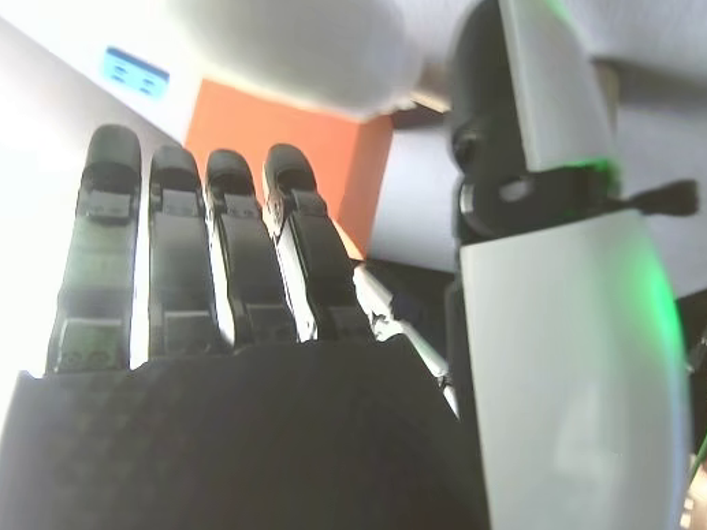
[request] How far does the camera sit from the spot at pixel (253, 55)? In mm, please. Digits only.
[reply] 125
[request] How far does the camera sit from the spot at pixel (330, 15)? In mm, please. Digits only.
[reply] 126
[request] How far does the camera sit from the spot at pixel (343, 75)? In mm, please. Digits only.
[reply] 136
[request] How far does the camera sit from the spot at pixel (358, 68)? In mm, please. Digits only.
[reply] 136
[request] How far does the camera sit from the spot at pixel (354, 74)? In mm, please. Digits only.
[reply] 136
